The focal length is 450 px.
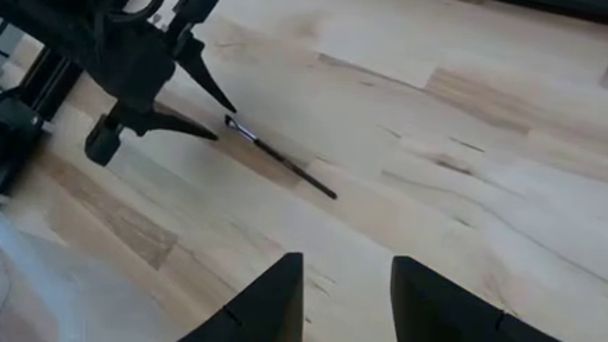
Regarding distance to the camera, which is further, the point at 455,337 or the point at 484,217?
the point at 484,217

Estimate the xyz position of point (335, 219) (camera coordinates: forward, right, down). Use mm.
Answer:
(379, 26, 41)

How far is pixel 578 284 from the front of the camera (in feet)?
0.956

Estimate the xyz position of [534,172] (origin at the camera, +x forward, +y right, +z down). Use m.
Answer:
(0.328, 0.168, 0.001)

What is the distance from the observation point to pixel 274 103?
449 millimetres

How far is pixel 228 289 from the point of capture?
15.61 inches

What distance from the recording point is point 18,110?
0.582 metres

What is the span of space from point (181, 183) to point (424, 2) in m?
0.290

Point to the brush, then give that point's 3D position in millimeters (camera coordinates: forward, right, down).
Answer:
(278,158), at (424, -24, -11)

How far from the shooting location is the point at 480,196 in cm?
33.7

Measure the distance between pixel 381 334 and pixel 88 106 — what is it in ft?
1.479

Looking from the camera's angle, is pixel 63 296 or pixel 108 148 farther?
pixel 108 148

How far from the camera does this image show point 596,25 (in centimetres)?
34.6

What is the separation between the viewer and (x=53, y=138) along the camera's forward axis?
1.893ft

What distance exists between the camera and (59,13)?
1.136 ft

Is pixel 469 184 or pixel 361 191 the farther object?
pixel 361 191

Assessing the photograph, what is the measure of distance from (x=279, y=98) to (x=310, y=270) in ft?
0.567

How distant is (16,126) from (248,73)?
0.326 metres
